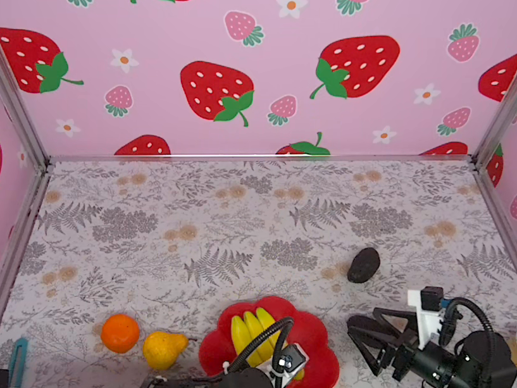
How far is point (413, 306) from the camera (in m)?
0.71
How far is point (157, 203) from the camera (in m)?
1.15
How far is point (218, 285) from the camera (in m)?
1.00
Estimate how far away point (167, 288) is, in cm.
100.1
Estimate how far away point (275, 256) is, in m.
1.05
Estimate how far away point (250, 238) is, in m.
1.08
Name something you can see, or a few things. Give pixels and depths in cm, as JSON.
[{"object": "dark avocado", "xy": [364, 264], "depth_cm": 99.5}]
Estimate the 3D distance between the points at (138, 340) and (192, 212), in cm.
34.1
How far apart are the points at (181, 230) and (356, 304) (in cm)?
43.1
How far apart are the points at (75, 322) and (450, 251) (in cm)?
83.8
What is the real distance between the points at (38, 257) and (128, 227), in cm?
21.0
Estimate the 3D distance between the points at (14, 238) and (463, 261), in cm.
106.6
